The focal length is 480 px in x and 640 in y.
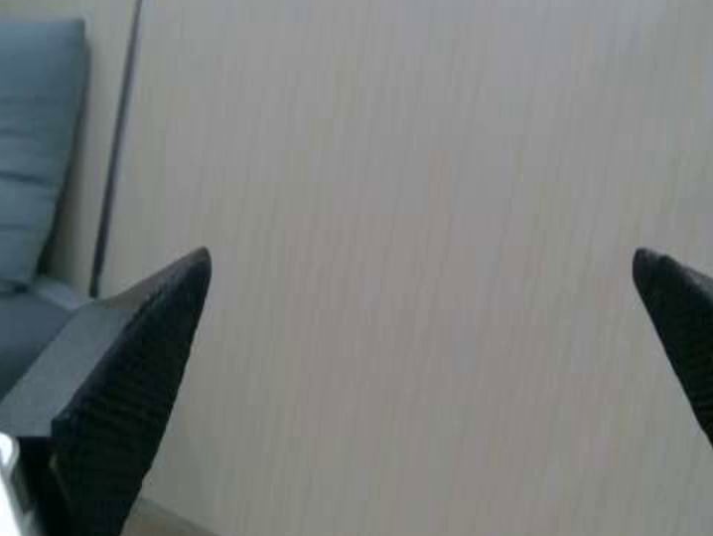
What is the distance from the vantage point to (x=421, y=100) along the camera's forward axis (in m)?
0.793

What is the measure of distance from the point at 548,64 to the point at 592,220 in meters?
0.192

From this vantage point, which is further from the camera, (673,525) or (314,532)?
(314,532)

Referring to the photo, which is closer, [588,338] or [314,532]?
[588,338]

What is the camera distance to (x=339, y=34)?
829mm

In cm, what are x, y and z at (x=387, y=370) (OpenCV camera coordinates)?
(5.5, 13.2, 84.0)

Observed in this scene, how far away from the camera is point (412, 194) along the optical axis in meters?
0.807

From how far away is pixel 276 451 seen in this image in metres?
0.915

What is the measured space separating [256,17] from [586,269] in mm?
648

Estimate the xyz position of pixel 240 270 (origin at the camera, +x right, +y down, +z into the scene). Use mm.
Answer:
(-214, 4, 916)

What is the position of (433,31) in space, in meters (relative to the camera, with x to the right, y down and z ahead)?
(0.126, -0.289, 0.779)

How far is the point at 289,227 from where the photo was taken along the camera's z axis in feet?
2.889

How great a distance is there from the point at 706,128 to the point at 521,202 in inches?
10.51

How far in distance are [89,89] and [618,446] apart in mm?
1093

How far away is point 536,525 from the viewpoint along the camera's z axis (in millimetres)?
780

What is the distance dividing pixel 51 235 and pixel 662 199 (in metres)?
1.151

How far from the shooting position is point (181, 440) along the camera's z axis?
0.976m

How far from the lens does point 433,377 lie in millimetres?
816

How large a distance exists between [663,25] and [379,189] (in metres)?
0.463

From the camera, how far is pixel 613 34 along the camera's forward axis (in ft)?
2.279

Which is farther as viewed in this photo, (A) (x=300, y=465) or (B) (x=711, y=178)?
(A) (x=300, y=465)
